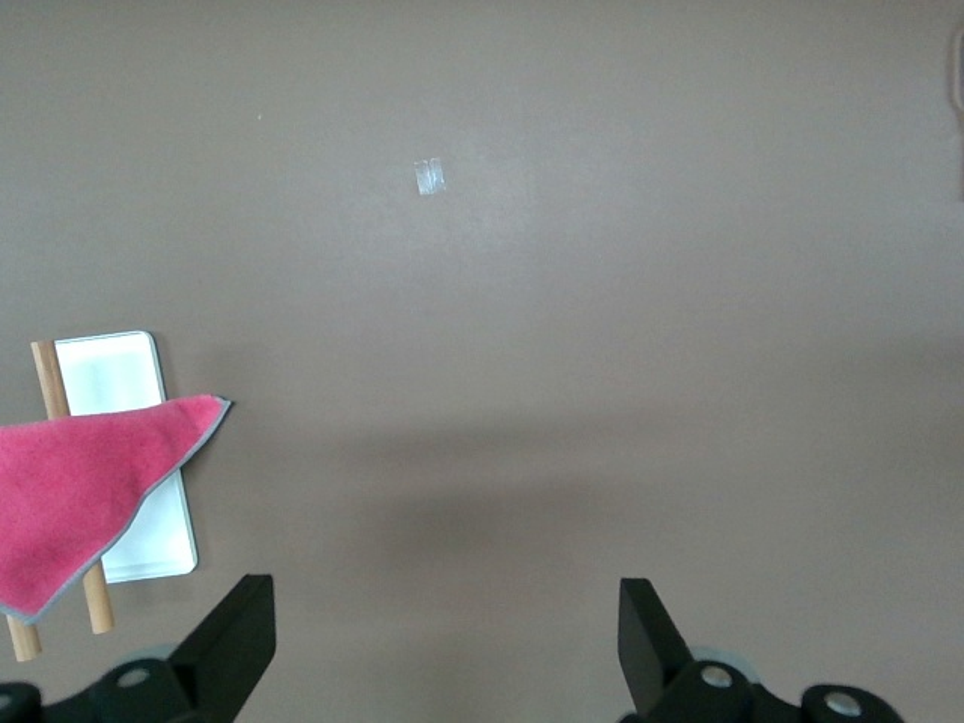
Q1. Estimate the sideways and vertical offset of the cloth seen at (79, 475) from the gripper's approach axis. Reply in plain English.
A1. Move 30.9 centimetres left and 4.7 centimetres down.

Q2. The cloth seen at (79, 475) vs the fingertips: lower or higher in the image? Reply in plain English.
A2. In the image, the cloth seen at (79, 475) appears higher than the fingertips.

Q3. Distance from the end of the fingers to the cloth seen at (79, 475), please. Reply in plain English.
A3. Around 42.3 centimetres, I'd say.

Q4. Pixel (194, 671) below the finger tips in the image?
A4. Yes.

